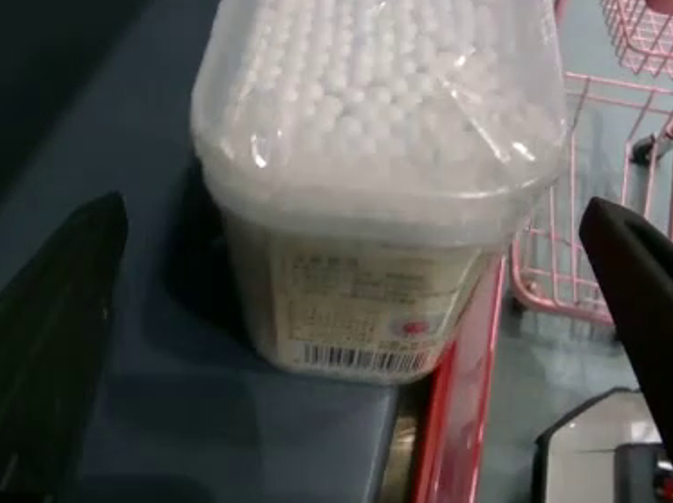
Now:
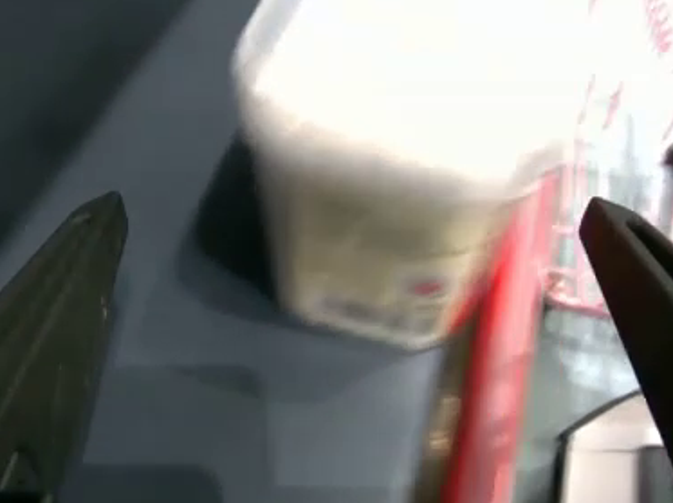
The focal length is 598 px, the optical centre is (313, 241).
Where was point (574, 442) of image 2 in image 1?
[553, 444]
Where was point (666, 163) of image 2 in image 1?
[633, 160]
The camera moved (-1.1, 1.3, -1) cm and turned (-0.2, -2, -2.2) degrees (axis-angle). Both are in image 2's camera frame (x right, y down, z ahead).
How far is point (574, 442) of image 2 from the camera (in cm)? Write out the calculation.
Match in image 1: (553, 444)
Lens distortion: small
Corrected for the turn = (553, 444) rotated by (0.2, 2, 2.2) degrees = (569, 454)
Parallax in y = 454 − 442 = 12 px
Pixels from centre = 454 − 241 = 213 px
Depth = (focal length × move down − pixels from centre × move ahead) ÷ parallax = (598 × 1.3 − 213 × (-1)) ÷ 12 = (777.4 − (-213)) ÷ 12 = 990.4 ÷ 12 = 82.5 cm
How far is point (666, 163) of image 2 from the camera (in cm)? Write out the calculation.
Match in image 1: (633, 160)
Lens distortion: small
Corrected for the turn = (633, 160) rotated by (0.2, 2, 2.2) degrees = (664, 169)
Parallax in y = 169 − 163 = 6 px, too small to triangulate
Depth by eye ≈ 123.1 cm
